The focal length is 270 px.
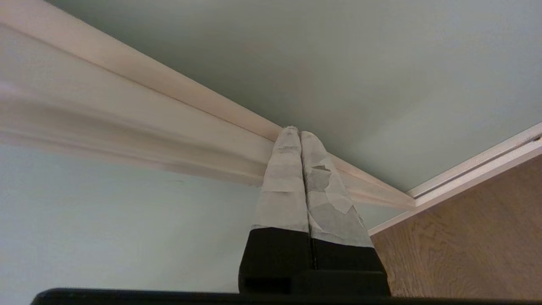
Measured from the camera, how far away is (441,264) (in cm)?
71.3

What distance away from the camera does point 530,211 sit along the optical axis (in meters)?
0.651

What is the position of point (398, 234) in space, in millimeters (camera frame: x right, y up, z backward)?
(362, -229, -778)

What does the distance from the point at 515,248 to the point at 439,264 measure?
0.562 feet

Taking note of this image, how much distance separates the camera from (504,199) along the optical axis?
26.75 inches

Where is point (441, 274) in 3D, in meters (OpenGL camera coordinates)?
(0.445, -0.314, -0.708)

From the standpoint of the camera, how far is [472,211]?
70.6cm

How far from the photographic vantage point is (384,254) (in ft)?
2.573

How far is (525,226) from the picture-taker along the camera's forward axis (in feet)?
2.131

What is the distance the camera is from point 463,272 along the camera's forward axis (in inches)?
27.03

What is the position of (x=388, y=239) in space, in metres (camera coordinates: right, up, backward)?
(0.337, -0.248, -0.788)

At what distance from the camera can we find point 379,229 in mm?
766

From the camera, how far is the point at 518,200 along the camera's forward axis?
666 millimetres
